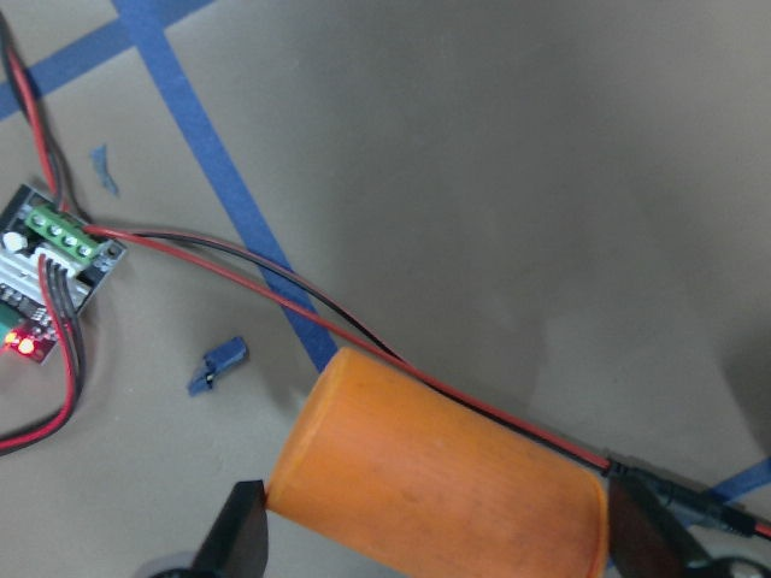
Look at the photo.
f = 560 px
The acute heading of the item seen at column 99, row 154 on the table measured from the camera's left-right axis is 78 deg.
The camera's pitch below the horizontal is 83 deg.
